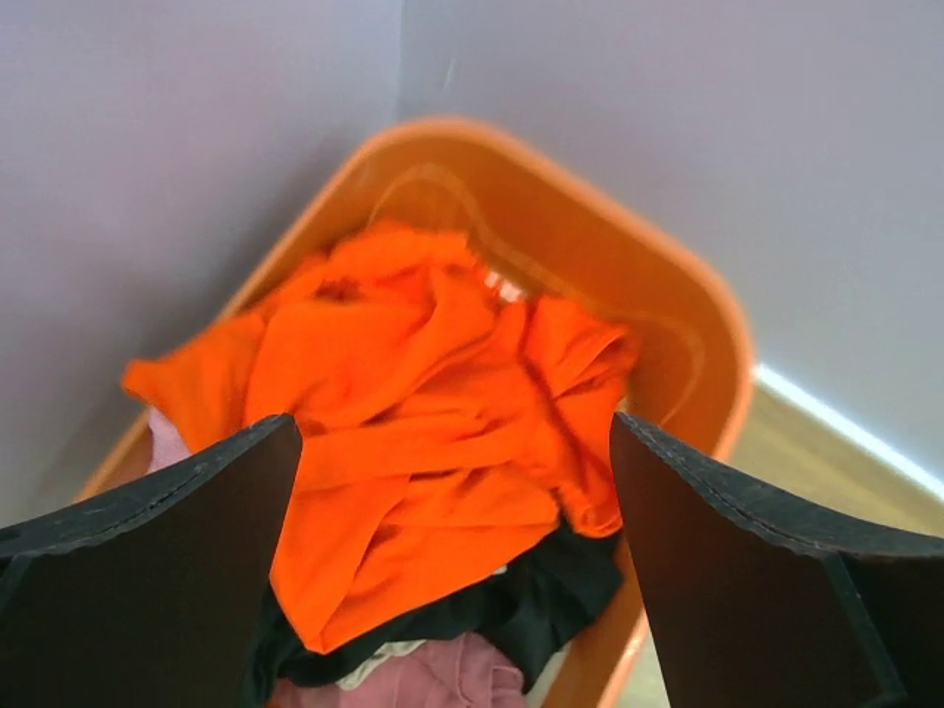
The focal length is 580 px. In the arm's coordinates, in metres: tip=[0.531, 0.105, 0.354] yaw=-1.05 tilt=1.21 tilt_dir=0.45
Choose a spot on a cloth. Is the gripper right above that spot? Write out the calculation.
Cloth: at (450, 406)
Spot straight below the gripper: (412, 484)
Offset right in the image ~ 0.021 m
Offset up in the image ~ 0.043 m
Image right, in the arm's axes = (cos(yaw), sin(yaw)) = (cos(-1.05), sin(-1.05)) = (0.498, -0.867)
Image up, in the arm's axes = (-sin(yaw), cos(yaw)) = (0.867, 0.498)
Move = offset right * image right + offset up * image up = 0.021 * (0.498, -0.867) + 0.043 * (0.867, 0.498) = (0.048, 0.003) m
Goal = tip + move = (0.531, 0.105) + (0.048, 0.003) = (0.579, 0.108) m
Distance to move = sqrt(0.048**2 + 0.003**2) = 0.048 m
Lined up (within 0.02 m)? 0.048 >= 0.02, so no
